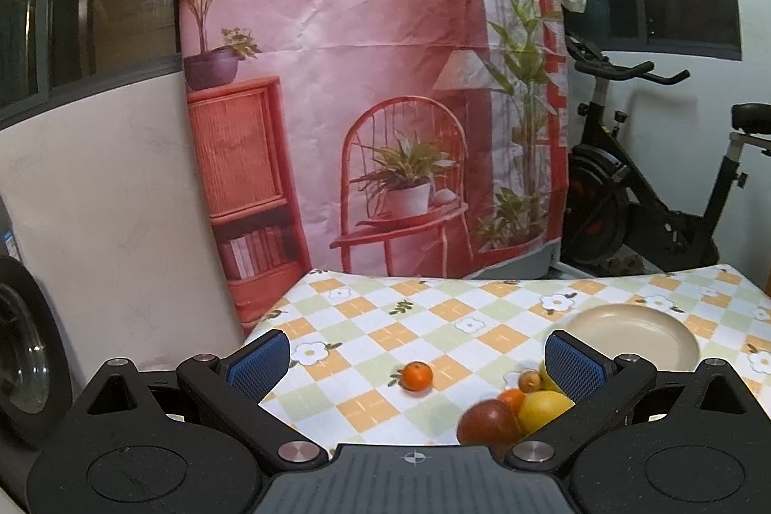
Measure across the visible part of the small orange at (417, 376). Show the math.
Real size: about 3.8 cm
Edge pixels: (400, 376), (433, 376)
Size in pixels = 433 - 400 = 33 px
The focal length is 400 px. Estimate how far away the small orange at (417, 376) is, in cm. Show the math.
Distance = focal length * real size / size in pixels = 400 * 3.8 / 33 = 46.1 cm
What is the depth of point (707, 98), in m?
1.157
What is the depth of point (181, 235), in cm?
102.9
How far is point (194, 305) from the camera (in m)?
1.097
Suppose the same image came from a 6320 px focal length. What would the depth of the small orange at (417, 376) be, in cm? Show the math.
Distance = focal length * real size / size in pixels = 6320 * 3.8 / 33 = 727.8 cm
